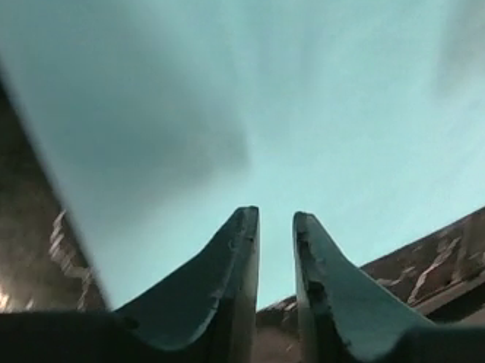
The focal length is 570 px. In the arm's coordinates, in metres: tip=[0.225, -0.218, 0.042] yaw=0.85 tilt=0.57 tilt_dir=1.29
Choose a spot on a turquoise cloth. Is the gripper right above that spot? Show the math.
Turquoise cloth: at (354, 9)
Going straight down, the gripper lands at: (237, 176)
Offset right in the picture ≈ 0.033 m
Offset up in the picture ≈ 0.045 m
Picture right, in the arm's axes = (cos(yaw), sin(yaw)) = (cos(0.85), sin(0.85)) = (0.660, 0.751)
Picture up, in the arm's axes = (-sin(yaw), cos(yaw)) = (-0.751, 0.660)
Move = offset right · picture right + offset up · picture up = 0.033 · (0.660, 0.751) + 0.045 · (-0.751, 0.660) = (-0.012, 0.054) m
Goal = tip + move = (0.225, -0.218) + (-0.012, 0.054) = (0.213, -0.164) m
Distance to move = √((-0.012)² + 0.054²) = 0.055 m
Lined up (within 0.02 m)? 0.055 ≥ 0.02, so no
